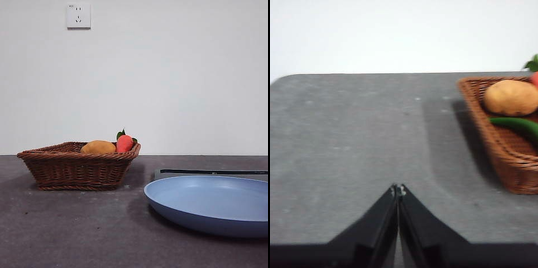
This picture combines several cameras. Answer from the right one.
how far left-right is the yellow-orange fruit at column 513, row 96 relative to the hand
1: left: 19.2 cm
2: right: 19.2 cm
Answer: 2: right: 19.2 cm
Determine the axial distance between the fingertips and the yellow-orange fruit at column 513, row 96.
1: 57.7 cm
2: 32.6 cm
Answer: 2: 32.6 cm
